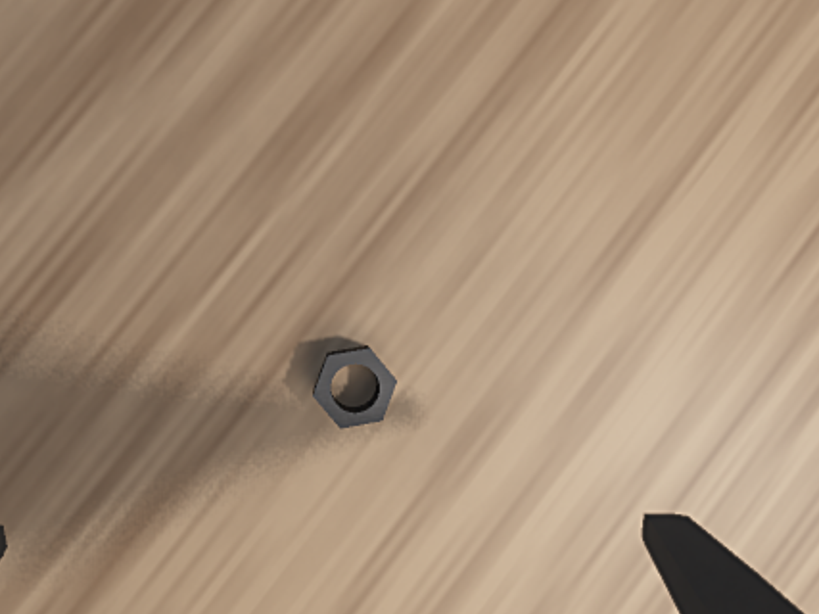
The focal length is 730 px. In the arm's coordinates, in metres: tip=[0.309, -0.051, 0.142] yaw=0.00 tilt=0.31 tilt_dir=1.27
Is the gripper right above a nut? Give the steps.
Nut: pixel (369, 407)
Spot straight below the gripper: (323, 465)
Offset right in the picture ≈ 0.010 m
Offset up in the picture ≈ 0.014 m
Picture right, in the arm's axes = (cos(yaw), sin(yaw)) = (cos(0.00), sin(0.00)) = (1.000, 0.000)
Picture up, in the arm's axes = (-sin(yaw), cos(yaw)) = (0.000, 1.000)
Move = offset right · picture right + offset up · picture up = 0.010 · (1.000, 0.000) + 0.014 · (0.000, 1.000) = (0.010, 0.014) m
Goal = tip + move = (0.309, -0.051) + (0.010, 0.014) = (0.319, -0.037) m
Distance to move = √(0.010² + 0.014²) = 0.017 m
Lined up (within 0.02 m)? 0.017 < 0.02, so yes
